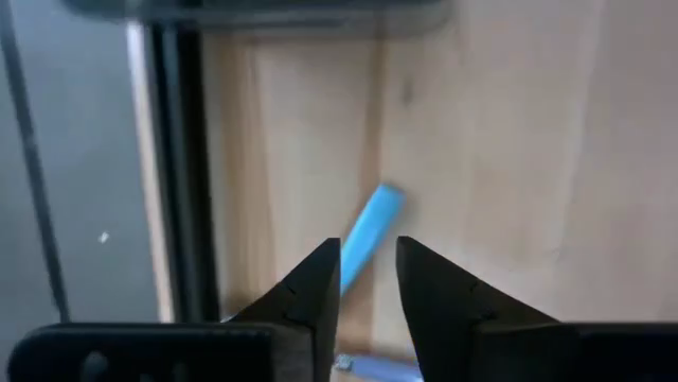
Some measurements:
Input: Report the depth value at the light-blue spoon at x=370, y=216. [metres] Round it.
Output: 0.17 metres
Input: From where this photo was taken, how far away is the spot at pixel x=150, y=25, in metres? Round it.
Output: 0.16 metres
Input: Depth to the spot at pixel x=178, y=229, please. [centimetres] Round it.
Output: 19 centimetres
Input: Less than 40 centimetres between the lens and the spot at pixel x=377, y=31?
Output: yep
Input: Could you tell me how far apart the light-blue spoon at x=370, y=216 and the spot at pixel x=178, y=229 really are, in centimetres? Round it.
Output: 10 centimetres
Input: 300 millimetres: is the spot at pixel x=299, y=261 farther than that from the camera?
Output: nope
